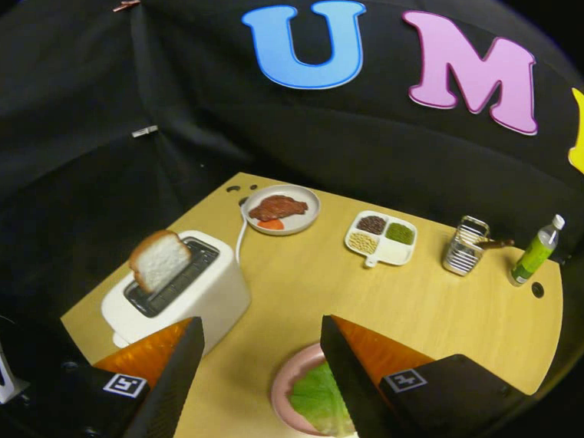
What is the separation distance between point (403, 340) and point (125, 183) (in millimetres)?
983

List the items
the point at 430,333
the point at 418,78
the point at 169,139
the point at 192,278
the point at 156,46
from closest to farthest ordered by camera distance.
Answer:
the point at 192,278 < the point at 430,333 < the point at 418,78 < the point at 156,46 < the point at 169,139

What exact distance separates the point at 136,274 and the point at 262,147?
0.626 m

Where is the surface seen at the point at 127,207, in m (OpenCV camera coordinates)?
(-0.615, -0.054, 0.798)

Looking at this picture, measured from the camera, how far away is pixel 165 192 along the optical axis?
929 millimetres

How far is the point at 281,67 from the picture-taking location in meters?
0.543

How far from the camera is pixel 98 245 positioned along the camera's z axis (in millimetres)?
724

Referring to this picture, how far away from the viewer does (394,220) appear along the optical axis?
0.595 metres

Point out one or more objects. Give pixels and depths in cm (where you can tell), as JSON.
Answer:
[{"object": "green bottle", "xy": [536, 251]}, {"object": "wooden table", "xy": [456, 321], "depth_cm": 36.3}, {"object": "white toaster", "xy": [218, 294], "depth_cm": 32.6}, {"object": "pink plate", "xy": [283, 386], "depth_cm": 29.4}, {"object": "metal rack", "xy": [466, 246], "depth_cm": 44.0}, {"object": "grey plate", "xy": [304, 224], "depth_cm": 59.0}]

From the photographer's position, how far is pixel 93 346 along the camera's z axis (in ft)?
1.106

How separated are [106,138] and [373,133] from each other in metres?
0.841

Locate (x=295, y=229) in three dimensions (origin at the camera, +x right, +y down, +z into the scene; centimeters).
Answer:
(0.9, 2.9, 58.7)

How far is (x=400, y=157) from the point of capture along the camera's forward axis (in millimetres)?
585

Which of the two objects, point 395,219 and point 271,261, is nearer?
point 271,261

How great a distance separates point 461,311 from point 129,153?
1.100 m

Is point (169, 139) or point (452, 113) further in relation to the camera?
point (169, 139)

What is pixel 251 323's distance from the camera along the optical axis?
41.1 cm

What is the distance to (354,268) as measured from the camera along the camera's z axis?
0.504 m
